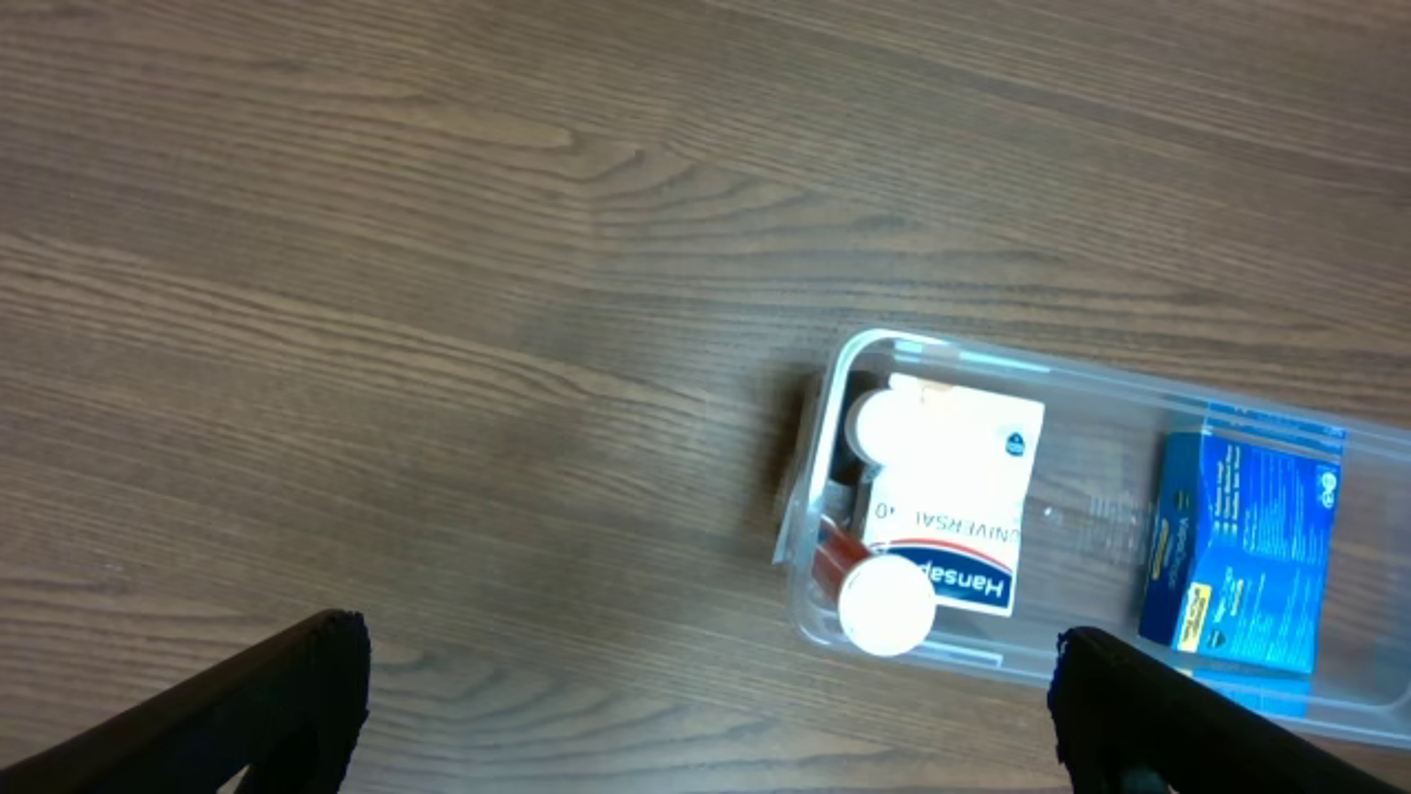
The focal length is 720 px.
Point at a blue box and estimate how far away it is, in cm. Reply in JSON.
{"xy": [1246, 508], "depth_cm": 36.4}
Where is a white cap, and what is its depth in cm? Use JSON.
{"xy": [889, 594], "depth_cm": 24.5}
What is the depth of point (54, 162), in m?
0.364
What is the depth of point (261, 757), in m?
0.075
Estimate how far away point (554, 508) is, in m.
0.375
